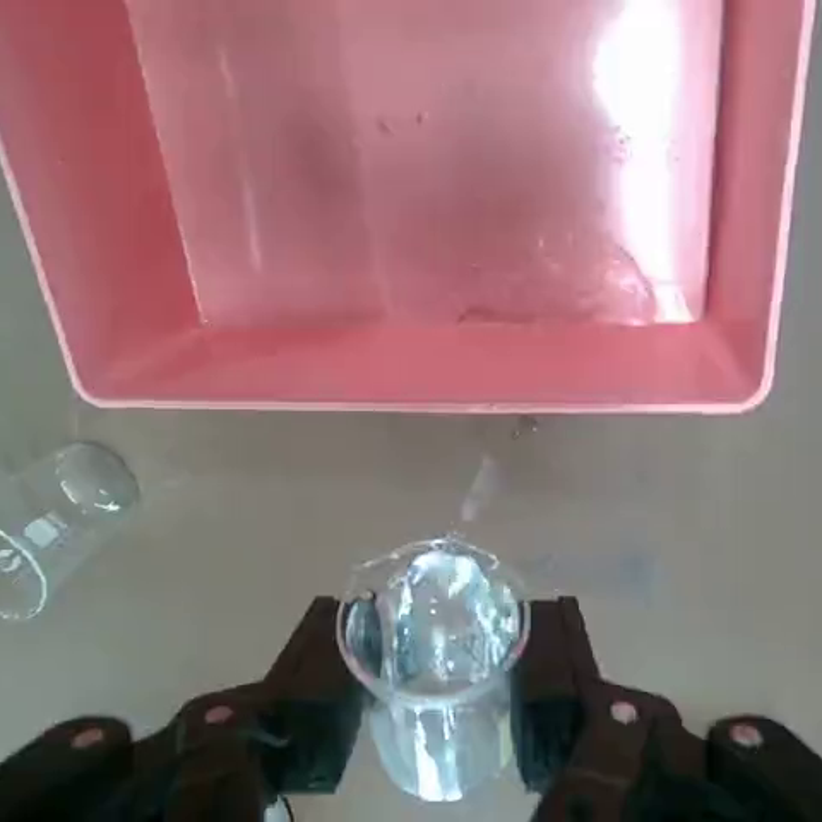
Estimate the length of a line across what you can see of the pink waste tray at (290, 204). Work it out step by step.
Real size ≈ 31.6 cm
Opposite edges: (17, 206), (790, 206)
Size in the image = 790 - 17 = 773 px
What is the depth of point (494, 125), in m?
0.34
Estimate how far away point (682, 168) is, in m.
0.33
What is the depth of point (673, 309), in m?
0.36
